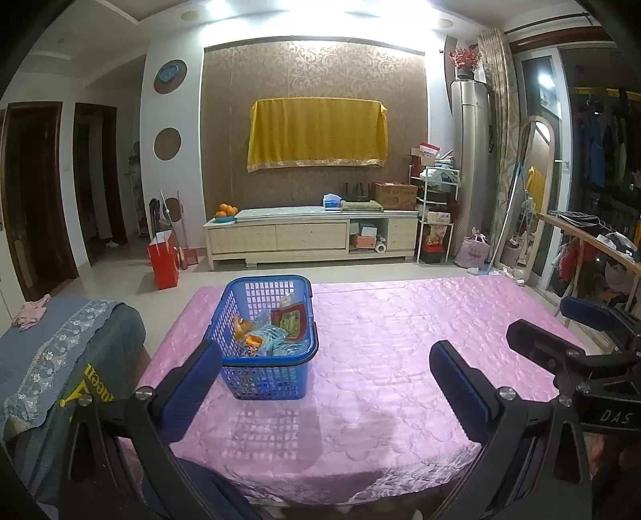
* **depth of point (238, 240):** 5.7 feet.
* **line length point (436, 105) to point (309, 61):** 3.9 feet.
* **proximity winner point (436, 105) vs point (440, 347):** Point (440, 347).
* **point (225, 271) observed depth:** 5.8 feet.
